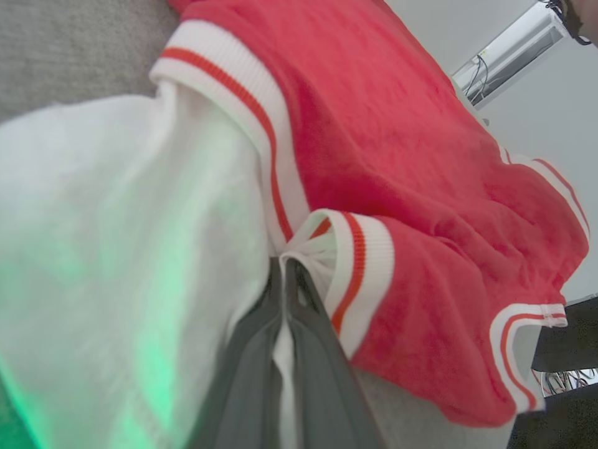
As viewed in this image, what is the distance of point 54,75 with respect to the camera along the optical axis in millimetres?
65

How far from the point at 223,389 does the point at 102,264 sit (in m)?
0.034

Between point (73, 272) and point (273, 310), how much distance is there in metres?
0.042

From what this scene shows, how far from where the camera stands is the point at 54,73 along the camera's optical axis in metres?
0.065

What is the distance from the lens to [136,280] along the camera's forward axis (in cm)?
6.1

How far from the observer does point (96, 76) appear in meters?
0.071

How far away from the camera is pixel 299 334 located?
0.223 ft

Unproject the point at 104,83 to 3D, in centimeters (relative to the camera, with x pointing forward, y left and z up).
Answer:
(7.2, 4.8, 3.5)

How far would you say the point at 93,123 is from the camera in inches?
2.53

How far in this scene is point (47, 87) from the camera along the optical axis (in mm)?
63

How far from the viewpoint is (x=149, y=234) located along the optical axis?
6.6cm

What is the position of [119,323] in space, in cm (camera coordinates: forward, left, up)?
(6.0, 3.6, -2.0)

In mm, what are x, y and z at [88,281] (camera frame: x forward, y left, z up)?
(58, 41, -11)

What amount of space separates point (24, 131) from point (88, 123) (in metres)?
0.012

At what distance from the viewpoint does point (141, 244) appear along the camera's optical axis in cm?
6.3
